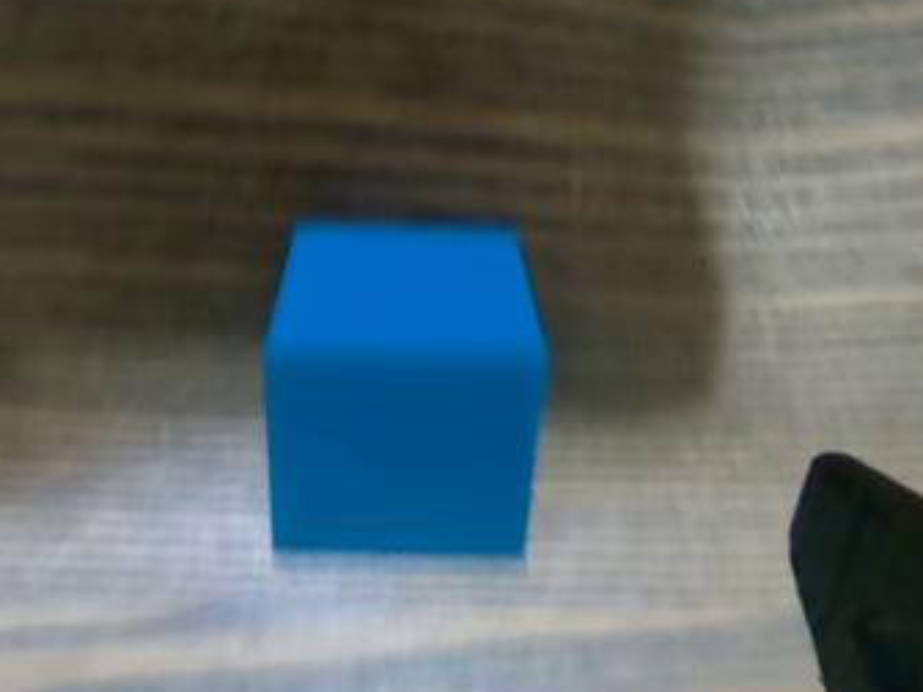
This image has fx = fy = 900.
[request] With the gripper opened to 0.012 metres, will the blue cube located at (405, 380) fit between the fingers? True or false?
[reply] False
